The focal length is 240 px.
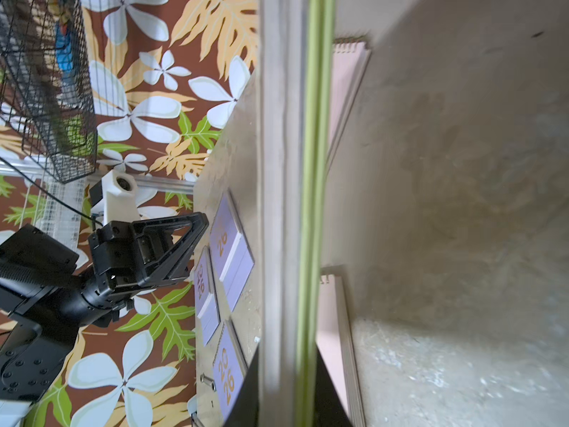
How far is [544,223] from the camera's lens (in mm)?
134

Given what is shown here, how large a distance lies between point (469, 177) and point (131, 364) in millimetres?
922

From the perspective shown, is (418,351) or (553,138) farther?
(418,351)

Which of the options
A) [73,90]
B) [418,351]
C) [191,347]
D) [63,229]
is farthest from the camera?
[191,347]

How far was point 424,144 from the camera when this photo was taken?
19.3 centimetres

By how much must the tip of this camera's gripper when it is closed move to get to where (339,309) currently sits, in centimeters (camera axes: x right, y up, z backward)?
(5.6, -4.1, -15.0)

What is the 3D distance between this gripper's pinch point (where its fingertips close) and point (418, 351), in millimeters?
149

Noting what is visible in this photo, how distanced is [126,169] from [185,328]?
21.75 inches

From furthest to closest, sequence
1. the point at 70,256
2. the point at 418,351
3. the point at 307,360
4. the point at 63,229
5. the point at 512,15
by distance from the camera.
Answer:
the point at 63,229
the point at 70,256
the point at 418,351
the point at 512,15
the point at 307,360

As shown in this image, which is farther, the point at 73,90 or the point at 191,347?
the point at 191,347

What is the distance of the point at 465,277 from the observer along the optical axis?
0.165 m

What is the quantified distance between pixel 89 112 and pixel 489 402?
2.423 feet

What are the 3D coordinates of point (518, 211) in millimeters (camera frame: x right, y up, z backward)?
(141, 1, -144)

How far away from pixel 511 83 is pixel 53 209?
0.911 m

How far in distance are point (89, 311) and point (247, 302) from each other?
0.810ft

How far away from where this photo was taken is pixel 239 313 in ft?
1.609

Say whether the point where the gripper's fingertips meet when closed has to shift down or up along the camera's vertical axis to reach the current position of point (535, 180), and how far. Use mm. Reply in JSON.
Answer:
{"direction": "up", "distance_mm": 68}

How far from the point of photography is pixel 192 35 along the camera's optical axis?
1.496ft

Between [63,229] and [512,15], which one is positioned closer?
[512,15]

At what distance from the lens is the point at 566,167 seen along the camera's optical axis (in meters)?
0.129

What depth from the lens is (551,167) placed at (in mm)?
133

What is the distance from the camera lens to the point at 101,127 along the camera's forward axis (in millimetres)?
636

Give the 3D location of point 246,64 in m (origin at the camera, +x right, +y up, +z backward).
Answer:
(-0.084, 0.305, -0.526)

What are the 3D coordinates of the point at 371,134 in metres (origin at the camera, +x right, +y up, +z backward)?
(0.086, 0.073, -0.237)

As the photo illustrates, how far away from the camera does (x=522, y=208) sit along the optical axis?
14.2 centimetres

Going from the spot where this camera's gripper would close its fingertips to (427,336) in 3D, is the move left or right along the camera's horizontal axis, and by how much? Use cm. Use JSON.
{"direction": "right", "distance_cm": 10.9}

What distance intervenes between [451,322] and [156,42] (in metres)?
0.602
